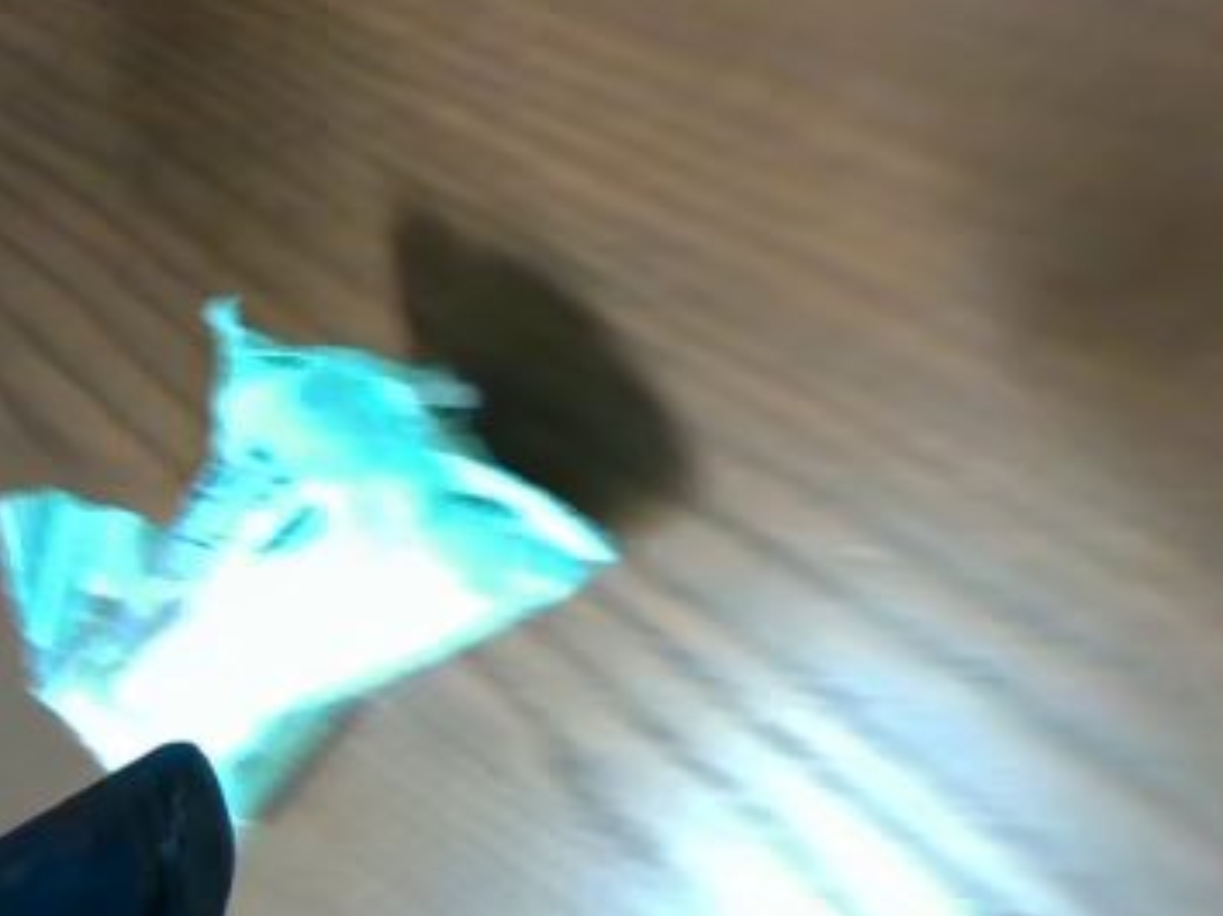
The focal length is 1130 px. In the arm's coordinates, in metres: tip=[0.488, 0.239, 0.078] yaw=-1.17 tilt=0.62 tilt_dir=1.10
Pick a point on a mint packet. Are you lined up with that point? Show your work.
Mint packet: at (361, 547)
Where the gripper would land, going straight down: (988, 657)
Error right in the image ≈ -0.089 m
Error up in the image ≈ 0.016 m
Image right, in the arm's axes = (cos(yaw), sin(yaw)) = (cos(-1.17), sin(-1.17)) = (0.390, -0.921)
Image up, in the arm's axes = (-sin(yaw), cos(yaw)) = (0.921, 0.390)
Move = error right × image right + error up × image up = -0.089 × (0.390, -0.921) + 0.016 × (0.921, 0.390) = (-0.020, 0.088) m
Target = tip + move = (0.488, 0.239) + (-0.020, 0.088) = (0.468, 0.327) m
Length of the move = √((-0.020)² + 0.088²) = 0.090 m
Lined up (within 0.02 m)? 0.090 ≥ 0.02, so no
